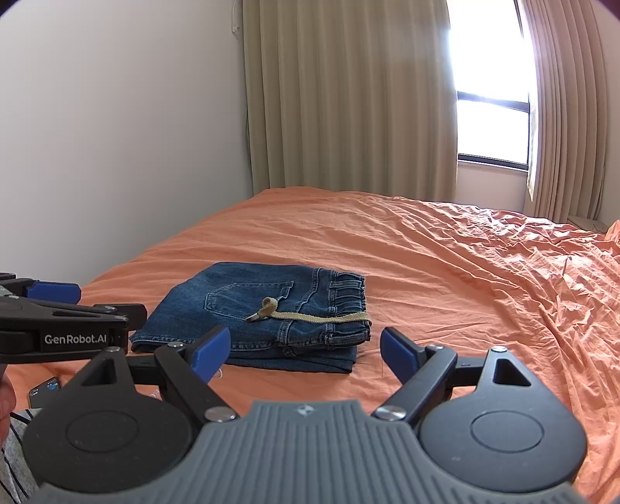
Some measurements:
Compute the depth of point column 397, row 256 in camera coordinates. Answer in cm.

Somewhere near 67.6cm.

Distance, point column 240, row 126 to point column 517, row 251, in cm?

Close to 182.3cm.

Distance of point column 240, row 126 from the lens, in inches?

Roughly 72.8in from the viewpoint.

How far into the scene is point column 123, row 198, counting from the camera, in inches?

42.1in, roughly.

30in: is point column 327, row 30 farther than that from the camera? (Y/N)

Y.

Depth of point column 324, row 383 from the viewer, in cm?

35.1cm or so.

